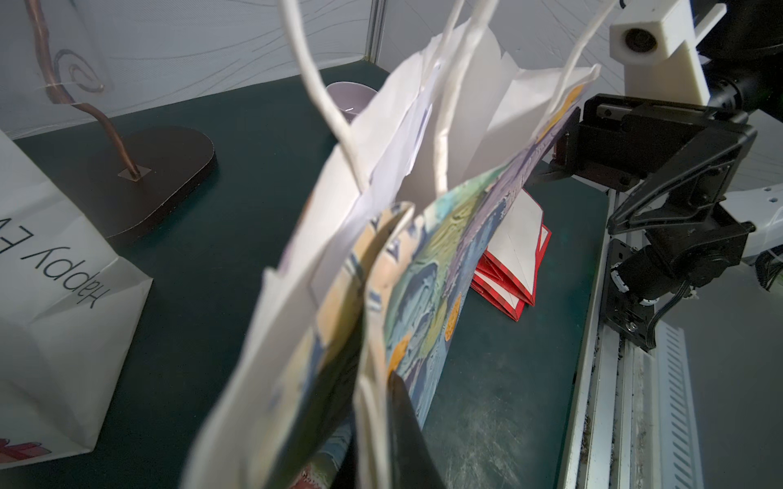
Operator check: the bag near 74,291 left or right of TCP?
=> Measured against the claw, the bag near 74,291 lies left.
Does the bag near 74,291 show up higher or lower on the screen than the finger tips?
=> In the image, the bag near 74,291 appears higher than the finger tips.
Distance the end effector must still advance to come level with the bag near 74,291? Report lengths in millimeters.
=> To be level with the bag near 74,291, the gripper must still advance 107 mm.
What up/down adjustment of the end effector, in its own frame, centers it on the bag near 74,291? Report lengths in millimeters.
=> The TCP, moving up or down in the gripper's own frame to center on the bag near 74,291, needs to go 42 mm down.
